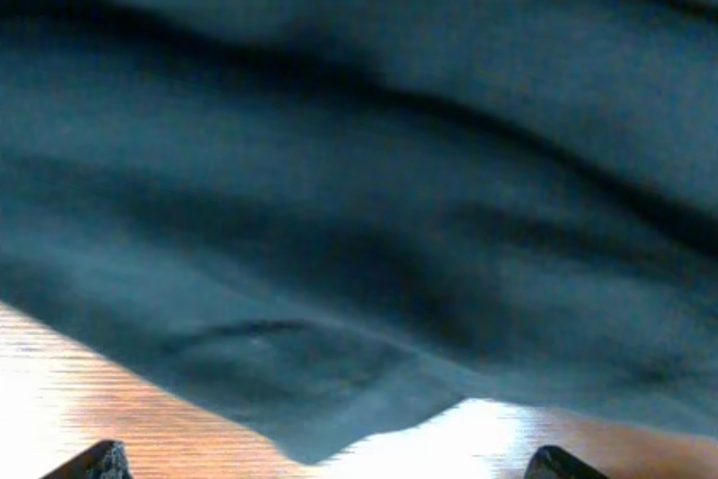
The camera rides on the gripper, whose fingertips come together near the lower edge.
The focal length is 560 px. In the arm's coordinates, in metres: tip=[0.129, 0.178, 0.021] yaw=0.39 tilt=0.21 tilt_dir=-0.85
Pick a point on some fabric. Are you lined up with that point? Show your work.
Fabric: at (371, 189)
Where the gripper would land: (317, 349)
Gap right in the image ≈ 0.010 m
Gap up in the image ≈ 0.039 m
Image right, in the arm's axes = (cos(yaw), sin(yaw)) = (cos(0.39), sin(0.39)) = (0.925, 0.380)
Image up, in the arm's axes = (-sin(yaw), cos(yaw)) = (-0.380, 0.925)
Move = gap right × image right + gap up × image up = 0.010 × (0.925, 0.380) + 0.039 × (-0.380, 0.925) = (-0.006, 0.040) m
Target = tip + move = (0.129, 0.178) + (-0.006, 0.040) = (0.123, 0.218) m
Distance to move = √((-0.006)² + 0.040²) = 0.040 m
Lined up (within 0.02 m)? 0.040 ≥ 0.02, so no
